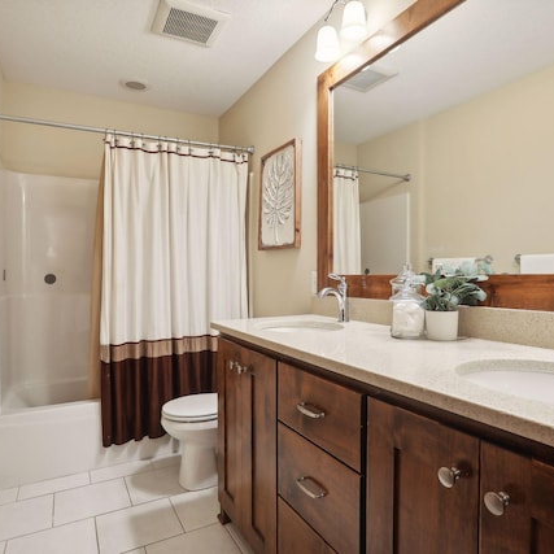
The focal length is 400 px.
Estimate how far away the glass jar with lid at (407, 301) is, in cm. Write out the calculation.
Opposite edges: (407, 264), (407, 339)
Actual span: about 24.1 cm
Apparent span = 339 - 264 = 75 px
Distance from the camera = focal length * actual span / apparent span = 400 * 24.1 / 75 = 128.5 cm
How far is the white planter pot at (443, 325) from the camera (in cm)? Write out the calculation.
Opposite edges: (425, 325), (458, 325)
Actual span: about 10.2 cm
Apparent span = 458 - 425 = 33 px
Distance from the camera = focal length * actual span / apparent span = 400 * 10.2 / 33 = 123.6 cm
